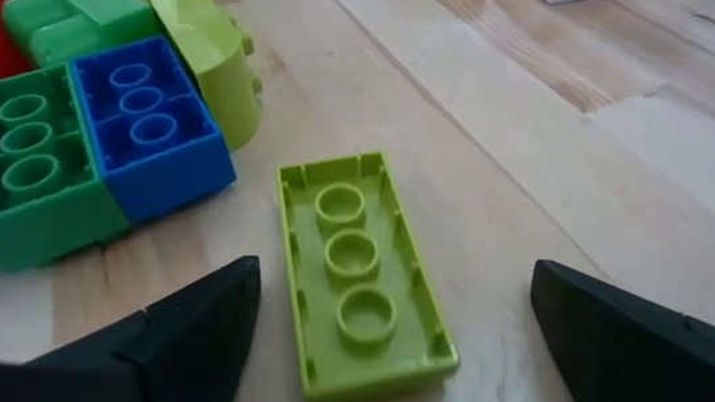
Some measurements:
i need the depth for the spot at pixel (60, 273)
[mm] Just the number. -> 114
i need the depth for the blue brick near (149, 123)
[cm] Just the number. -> 11.6
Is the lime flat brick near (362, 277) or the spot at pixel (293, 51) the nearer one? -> lime flat brick near (362, 277)
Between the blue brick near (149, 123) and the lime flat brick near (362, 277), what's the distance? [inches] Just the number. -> 2.8
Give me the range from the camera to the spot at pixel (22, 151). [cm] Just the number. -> 10.9
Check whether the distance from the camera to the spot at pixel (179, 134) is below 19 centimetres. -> yes
